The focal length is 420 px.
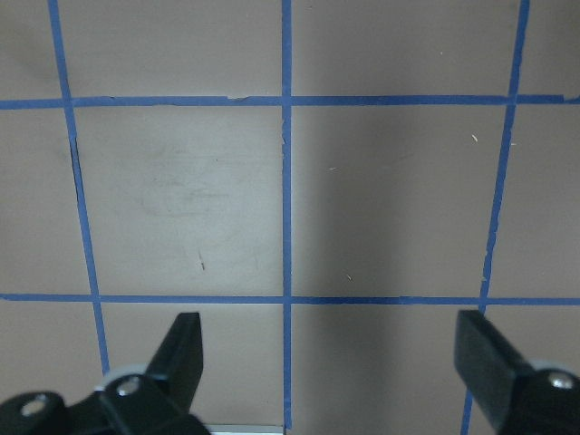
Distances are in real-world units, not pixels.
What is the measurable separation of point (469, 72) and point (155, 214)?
1.260ft

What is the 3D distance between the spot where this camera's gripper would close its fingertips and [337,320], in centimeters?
39.0

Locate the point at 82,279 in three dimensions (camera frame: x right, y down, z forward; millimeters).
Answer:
(-268, 79, 528)

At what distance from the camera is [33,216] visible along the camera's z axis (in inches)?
19.86

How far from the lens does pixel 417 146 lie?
47.0 cm

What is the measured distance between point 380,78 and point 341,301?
10.48 inches

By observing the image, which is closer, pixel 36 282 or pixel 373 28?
pixel 373 28

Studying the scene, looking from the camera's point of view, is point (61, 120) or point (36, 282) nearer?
point (61, 120)

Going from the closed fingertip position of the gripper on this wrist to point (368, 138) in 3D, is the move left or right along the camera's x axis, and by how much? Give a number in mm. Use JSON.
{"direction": "right", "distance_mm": 67}

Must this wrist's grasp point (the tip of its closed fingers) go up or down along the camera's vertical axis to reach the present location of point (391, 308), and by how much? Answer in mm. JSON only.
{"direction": "down", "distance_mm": 76}

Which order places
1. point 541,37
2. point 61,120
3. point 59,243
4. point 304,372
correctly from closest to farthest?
point 541,37 → point 61,120 → point 59,243 → point 304,372

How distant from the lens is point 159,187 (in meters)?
0.491

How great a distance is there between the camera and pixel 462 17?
431 millimetres

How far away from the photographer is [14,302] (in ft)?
1.770

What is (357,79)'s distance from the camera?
45.1 cm

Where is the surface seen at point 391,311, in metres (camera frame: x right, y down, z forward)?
(0.118, 0.119, 0.530)

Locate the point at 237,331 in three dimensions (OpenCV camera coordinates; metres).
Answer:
(-0.076, 0.147, 0.544)

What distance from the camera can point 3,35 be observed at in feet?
1.465

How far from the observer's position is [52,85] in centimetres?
46.0

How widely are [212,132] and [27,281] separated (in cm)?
30.6

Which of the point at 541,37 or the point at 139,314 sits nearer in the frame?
the point at 541,37

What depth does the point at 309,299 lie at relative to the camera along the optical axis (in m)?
0.528

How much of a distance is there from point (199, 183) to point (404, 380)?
1.200ft

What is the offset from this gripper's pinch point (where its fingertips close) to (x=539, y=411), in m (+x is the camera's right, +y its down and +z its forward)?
(0.038, 0.001, -0.073)

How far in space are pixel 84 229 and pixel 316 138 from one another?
0.976 ft

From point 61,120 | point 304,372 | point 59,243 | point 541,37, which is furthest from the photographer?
point 304,372

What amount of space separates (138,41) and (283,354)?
0.408m
